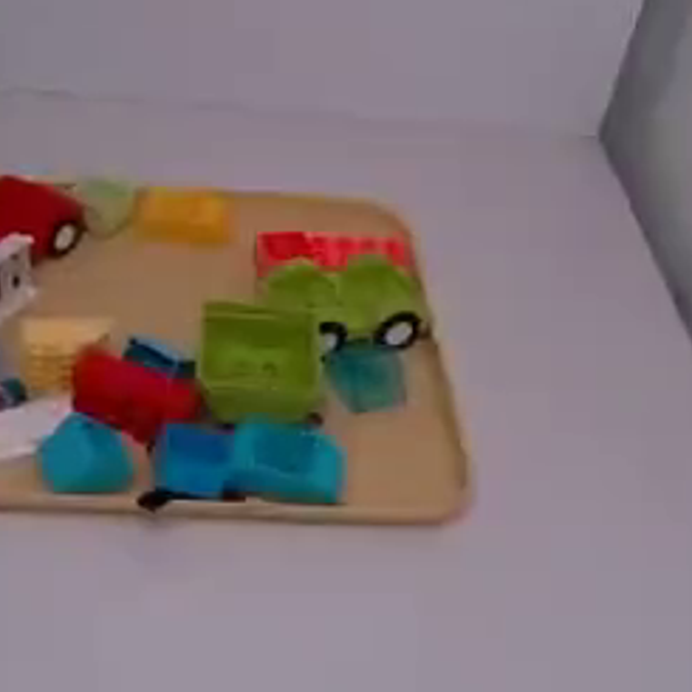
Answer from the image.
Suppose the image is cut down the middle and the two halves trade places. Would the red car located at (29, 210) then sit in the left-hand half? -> no
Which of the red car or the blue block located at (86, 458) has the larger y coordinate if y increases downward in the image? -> the blue block
